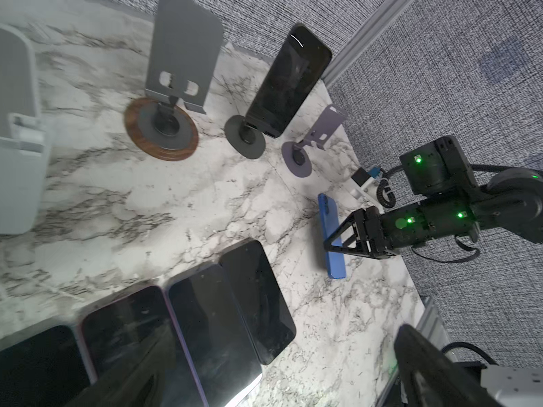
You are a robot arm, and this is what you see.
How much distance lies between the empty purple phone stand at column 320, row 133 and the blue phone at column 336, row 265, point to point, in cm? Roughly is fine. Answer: 24 centimetres
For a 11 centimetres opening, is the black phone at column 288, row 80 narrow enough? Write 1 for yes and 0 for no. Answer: 1
